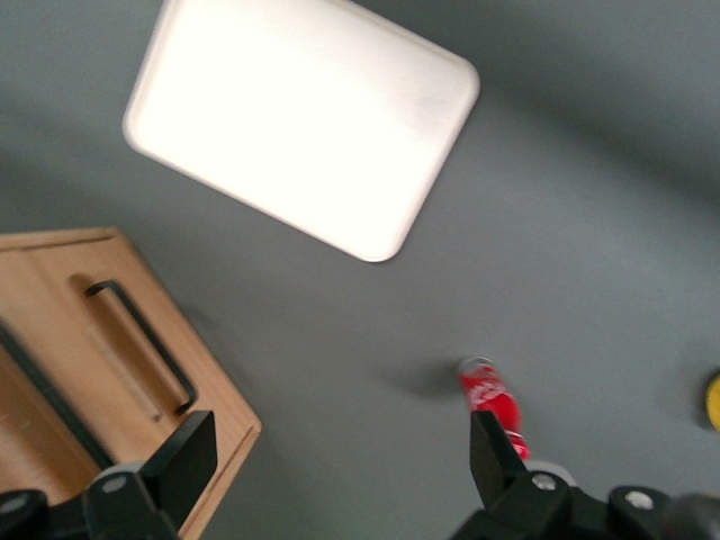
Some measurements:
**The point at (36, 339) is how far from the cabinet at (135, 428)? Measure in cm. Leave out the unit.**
11.9

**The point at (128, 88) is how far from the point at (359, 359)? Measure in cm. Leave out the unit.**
46.0

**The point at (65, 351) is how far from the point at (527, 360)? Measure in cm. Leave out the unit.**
52.9

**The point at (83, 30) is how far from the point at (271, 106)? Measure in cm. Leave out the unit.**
25.2

